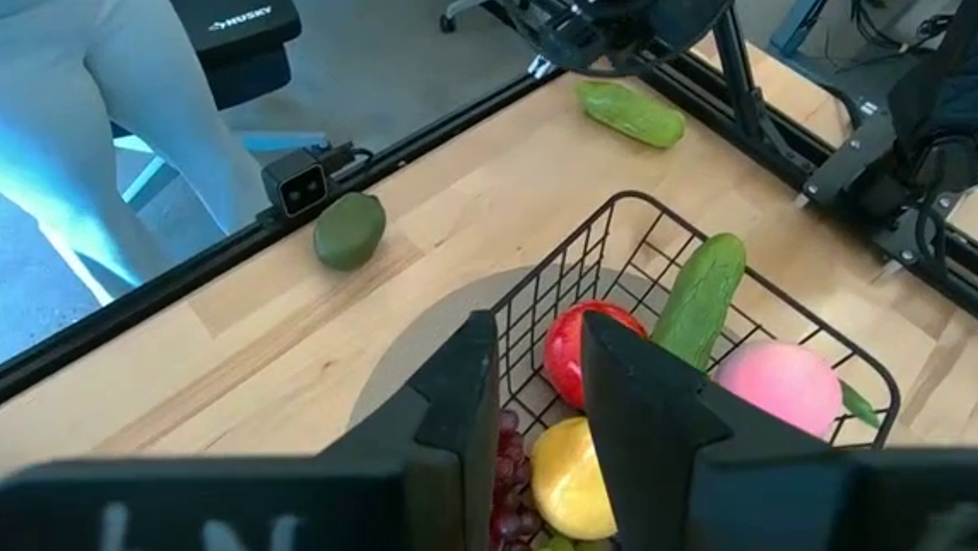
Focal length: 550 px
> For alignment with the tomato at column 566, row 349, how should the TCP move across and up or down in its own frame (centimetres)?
Right 4.8 cm / down 15.4 cm
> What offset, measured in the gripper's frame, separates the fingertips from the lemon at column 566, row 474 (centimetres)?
Right 4.1 cm / down 20.5 cm / forward 18.4 cm
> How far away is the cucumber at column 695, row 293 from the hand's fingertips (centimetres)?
28.7 cm
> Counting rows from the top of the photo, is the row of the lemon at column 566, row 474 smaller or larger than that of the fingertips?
Larger
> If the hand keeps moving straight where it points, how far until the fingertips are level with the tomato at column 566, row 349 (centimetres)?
25.4 cm
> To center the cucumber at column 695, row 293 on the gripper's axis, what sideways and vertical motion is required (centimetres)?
Right 12.8 cm / down 10.0 cm
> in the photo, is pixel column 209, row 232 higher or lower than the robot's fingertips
Higher
